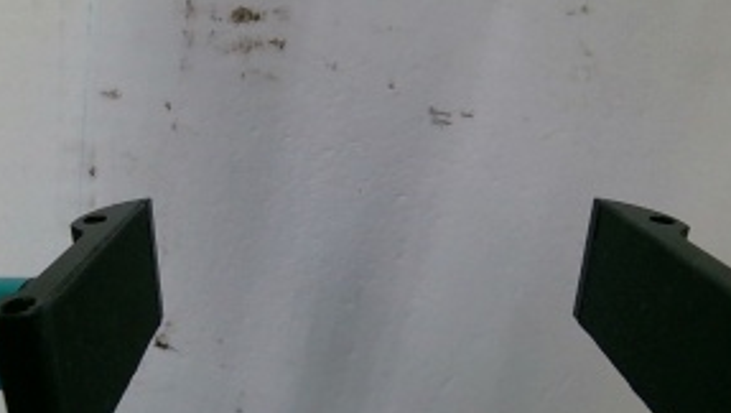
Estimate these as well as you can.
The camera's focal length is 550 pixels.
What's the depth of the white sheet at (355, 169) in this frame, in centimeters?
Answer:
The white sheet at (355, 169) sits about 21.0 centimeters away.
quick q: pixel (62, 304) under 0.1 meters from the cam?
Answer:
Yes
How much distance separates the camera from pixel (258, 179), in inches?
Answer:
Looks like 8.3 inches.
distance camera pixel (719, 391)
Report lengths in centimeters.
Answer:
The depth is 7.6 centimeters.
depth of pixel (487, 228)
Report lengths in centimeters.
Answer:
It's about 21.2 centimeters away.
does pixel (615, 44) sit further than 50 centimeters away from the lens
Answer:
No
